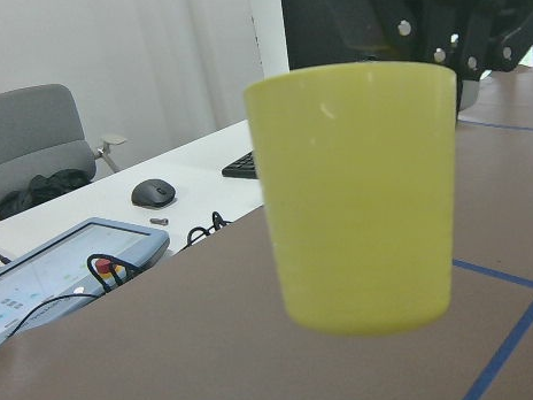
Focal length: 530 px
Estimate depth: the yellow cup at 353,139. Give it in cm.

approx. 13.9 cm

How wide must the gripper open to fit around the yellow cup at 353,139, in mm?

approx. 55 mm

